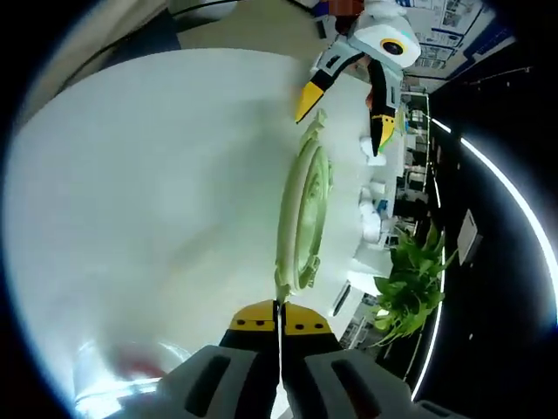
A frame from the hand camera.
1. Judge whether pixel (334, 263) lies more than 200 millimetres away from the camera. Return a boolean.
true
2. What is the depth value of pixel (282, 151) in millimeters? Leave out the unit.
187
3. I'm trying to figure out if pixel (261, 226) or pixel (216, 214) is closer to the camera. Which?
pixel (216, 214)
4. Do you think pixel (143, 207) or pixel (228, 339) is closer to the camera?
pixel (228, 339)
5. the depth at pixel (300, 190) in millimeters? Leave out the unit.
121
